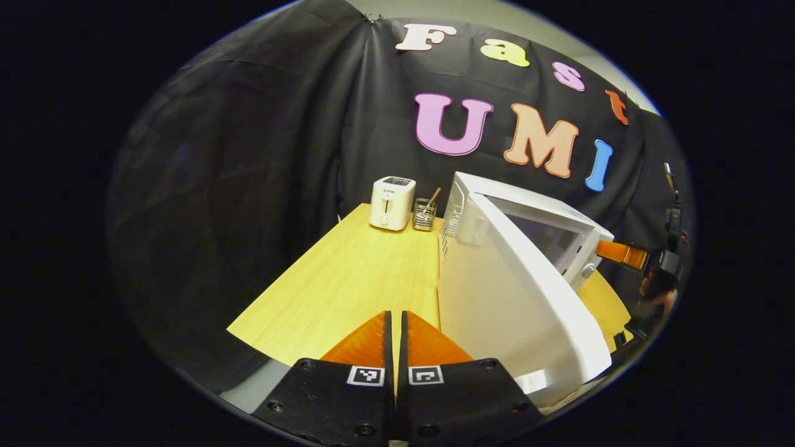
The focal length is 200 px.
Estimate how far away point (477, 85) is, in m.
0.565
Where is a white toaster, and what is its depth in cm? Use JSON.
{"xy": [390, 203], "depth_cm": 61.1}
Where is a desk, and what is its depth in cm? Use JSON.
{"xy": [348, 274], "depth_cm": 41.3}
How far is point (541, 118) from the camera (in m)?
0.530
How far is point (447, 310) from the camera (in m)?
0.300
